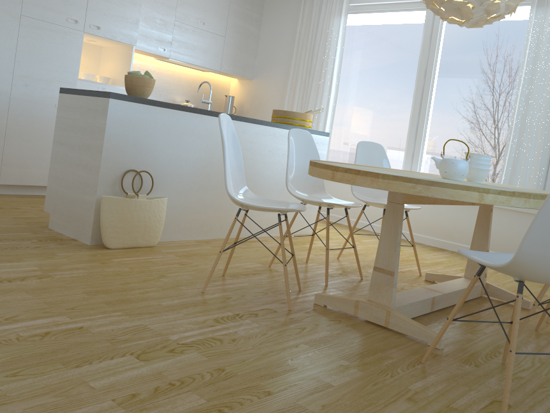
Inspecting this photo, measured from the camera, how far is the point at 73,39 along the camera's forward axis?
16.4 ft

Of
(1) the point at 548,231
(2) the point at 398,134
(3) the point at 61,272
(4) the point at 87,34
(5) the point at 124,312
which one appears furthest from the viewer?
(2) the point at 398,134

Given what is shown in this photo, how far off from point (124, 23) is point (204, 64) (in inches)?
52.6

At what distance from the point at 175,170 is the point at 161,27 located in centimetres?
272

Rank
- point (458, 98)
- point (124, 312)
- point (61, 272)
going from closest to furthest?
point (124, 312) → point (61, 272) → point (458, 98)

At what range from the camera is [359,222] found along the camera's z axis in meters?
6.21

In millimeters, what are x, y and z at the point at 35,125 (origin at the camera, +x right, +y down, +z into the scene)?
(-2119, -712, 4888)

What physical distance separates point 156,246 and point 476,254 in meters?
2.15

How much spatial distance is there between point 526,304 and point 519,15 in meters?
3.00

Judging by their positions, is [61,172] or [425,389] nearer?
[425,389]

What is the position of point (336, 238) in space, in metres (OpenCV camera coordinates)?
(0.57, 0.29, 5.27)

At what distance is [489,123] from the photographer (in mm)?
5427

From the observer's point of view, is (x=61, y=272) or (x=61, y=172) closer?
(x=61, y=272)

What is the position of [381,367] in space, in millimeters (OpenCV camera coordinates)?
(401, 606, 2222)

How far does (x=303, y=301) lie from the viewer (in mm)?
2967

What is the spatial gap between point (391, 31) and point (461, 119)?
1.29 meters

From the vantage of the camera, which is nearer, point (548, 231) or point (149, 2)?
point (548, 231)

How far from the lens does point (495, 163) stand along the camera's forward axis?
540 cm

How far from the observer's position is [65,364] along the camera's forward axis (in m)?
1.81

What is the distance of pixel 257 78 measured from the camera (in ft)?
23.5

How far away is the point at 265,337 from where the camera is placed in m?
2.34

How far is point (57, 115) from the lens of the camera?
3.75 metres

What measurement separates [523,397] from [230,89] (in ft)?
19.5
